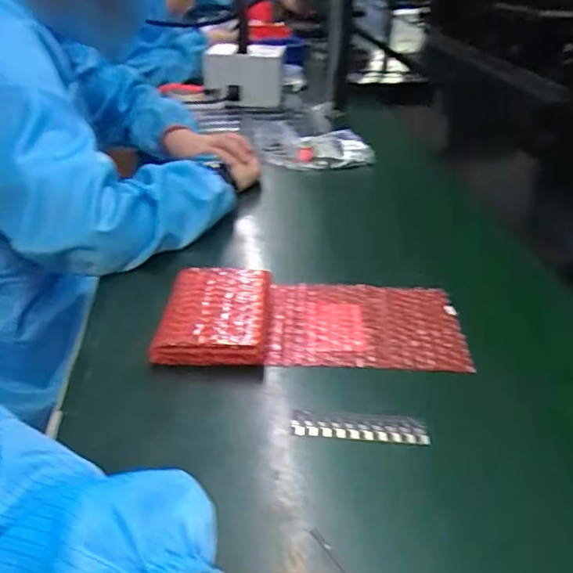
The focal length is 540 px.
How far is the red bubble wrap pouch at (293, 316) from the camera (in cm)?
48.9
